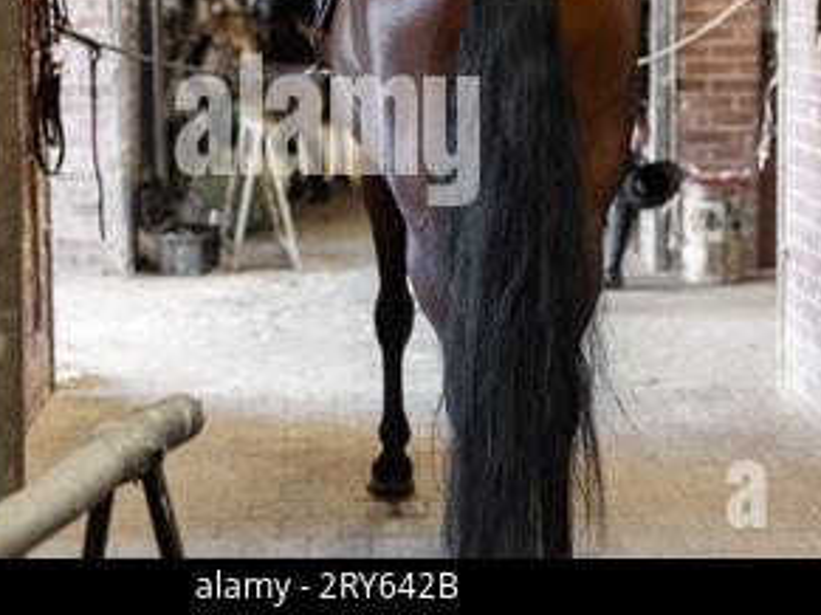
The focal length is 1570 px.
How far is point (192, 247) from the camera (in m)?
7.61
